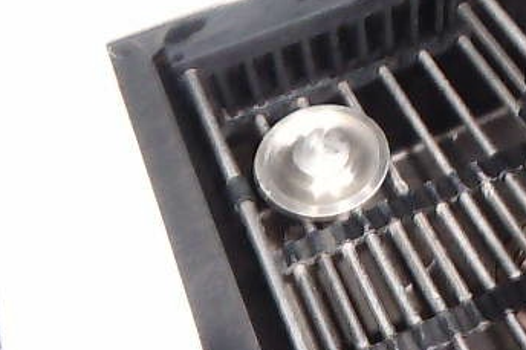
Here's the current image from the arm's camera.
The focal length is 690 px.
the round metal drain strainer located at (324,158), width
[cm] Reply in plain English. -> Around 8.6 centimeters, I'd say.
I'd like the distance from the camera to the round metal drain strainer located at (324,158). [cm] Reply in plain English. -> Around 43.3 centimeters.
